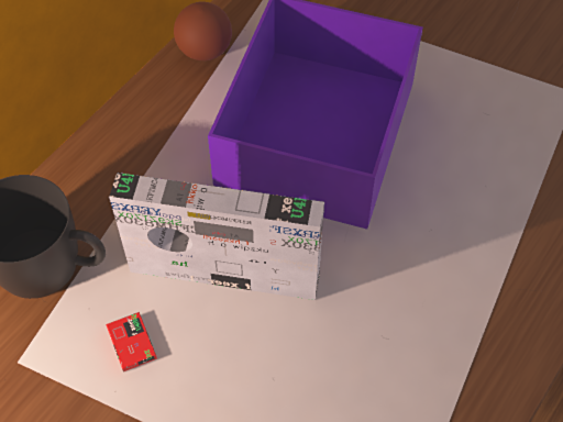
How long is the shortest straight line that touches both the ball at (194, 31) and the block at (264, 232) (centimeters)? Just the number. 24.4
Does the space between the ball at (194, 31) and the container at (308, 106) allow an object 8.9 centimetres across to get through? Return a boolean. False
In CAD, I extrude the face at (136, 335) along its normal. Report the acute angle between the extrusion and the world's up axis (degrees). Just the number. 0
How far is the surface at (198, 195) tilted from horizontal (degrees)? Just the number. 0
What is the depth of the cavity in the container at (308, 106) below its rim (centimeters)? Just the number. 8.9
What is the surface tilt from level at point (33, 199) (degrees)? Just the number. 86
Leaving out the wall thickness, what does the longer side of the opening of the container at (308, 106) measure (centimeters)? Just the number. 19.9
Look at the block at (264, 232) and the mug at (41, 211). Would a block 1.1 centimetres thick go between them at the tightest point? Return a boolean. True
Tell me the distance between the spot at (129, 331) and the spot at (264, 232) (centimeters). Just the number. 17.4
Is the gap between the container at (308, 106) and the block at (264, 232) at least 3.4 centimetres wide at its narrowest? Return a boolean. True
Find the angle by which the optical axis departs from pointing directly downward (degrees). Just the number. 33
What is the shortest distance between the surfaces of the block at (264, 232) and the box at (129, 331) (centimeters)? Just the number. 4.5
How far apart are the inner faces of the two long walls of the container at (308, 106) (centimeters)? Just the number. 16.2
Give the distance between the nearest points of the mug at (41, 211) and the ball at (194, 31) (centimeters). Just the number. 24.7
